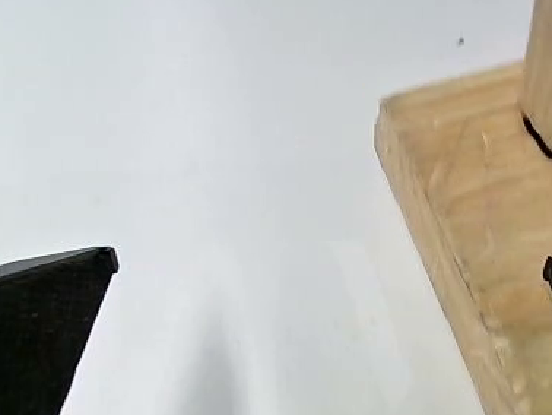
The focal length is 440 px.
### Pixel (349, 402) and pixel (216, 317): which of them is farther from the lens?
Pixel (216, 317)

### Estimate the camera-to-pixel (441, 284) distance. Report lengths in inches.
4.7 inches

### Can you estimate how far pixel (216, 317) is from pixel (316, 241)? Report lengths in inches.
1.5 inches

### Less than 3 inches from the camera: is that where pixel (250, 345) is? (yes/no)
No

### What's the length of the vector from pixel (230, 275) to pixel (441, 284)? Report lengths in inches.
2.6 inches

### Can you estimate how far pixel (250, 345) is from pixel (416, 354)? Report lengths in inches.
1.9 inches

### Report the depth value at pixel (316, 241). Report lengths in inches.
5.7 inches

